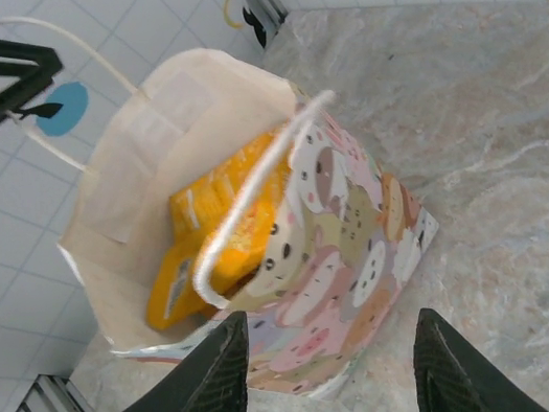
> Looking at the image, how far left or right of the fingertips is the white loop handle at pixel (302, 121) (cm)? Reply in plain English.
The horizontal offset in the image from the tool tip to the white loop handle at pixel (302, 121) is 1.5 cm to the left.
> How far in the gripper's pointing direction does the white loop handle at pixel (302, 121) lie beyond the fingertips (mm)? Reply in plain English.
The white loop handle at pixel (302, 121) lies ahead of the gripper tips, along the gripper axis, by 135 mm.
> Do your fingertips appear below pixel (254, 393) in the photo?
No.
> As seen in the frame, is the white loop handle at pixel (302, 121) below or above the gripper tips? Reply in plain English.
The white loop handle at pixel (302, 121) appears above the gripper tips in the frame.
